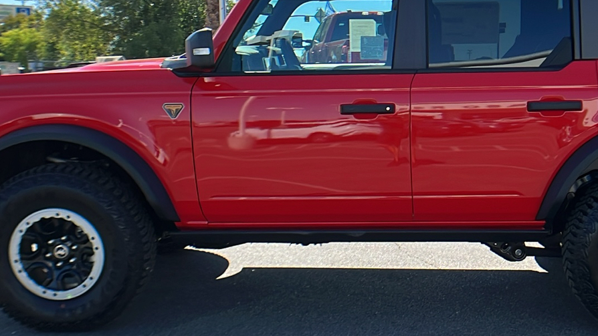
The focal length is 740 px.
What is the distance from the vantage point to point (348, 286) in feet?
16.2

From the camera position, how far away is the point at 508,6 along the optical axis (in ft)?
12.8

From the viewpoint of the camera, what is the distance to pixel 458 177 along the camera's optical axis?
3.92 metres

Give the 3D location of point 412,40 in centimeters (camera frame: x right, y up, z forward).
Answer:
(61, 69, 396)

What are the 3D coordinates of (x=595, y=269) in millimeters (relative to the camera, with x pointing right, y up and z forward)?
(1553, -533, 3746)

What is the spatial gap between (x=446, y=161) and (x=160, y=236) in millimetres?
1742

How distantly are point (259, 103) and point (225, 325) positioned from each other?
1282mm

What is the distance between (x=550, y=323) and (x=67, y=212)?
2.73m

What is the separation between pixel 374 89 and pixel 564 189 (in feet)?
3.73

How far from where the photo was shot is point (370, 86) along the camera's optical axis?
3925mm

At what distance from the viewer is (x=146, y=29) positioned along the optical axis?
105 ft

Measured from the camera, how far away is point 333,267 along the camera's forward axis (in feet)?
17.8

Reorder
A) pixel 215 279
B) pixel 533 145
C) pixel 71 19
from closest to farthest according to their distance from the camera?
pixel 533 145, pixel 215 279, pixel 71 19

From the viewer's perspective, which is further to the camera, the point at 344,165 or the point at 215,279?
the point at 215,279

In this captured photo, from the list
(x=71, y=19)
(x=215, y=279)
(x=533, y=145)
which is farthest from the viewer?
(x=71, y=19)

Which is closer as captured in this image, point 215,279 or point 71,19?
point 215,279

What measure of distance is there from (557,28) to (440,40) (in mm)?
629

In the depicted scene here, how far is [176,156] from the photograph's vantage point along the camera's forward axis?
411 centimetres

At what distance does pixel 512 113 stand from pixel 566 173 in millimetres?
431

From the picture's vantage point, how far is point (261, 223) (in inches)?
166

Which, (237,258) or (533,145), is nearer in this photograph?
(533,145)

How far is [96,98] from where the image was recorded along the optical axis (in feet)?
13.6

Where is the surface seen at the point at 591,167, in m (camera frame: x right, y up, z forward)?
(1.58, 0.01, 3.89)
